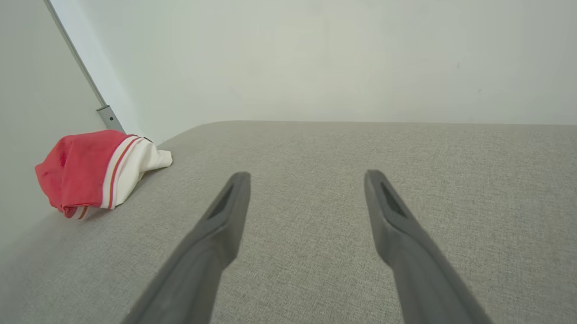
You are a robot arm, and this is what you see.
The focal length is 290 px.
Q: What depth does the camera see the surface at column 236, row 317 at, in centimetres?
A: 20.4 cm
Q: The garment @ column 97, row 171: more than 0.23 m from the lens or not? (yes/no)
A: yes
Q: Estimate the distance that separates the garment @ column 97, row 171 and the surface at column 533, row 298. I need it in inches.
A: 19.4 in
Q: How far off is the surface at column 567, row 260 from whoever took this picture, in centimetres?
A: 15.6 cm
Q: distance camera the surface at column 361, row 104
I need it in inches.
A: 24.0 in
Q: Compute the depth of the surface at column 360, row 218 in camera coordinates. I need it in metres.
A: 0.243 m
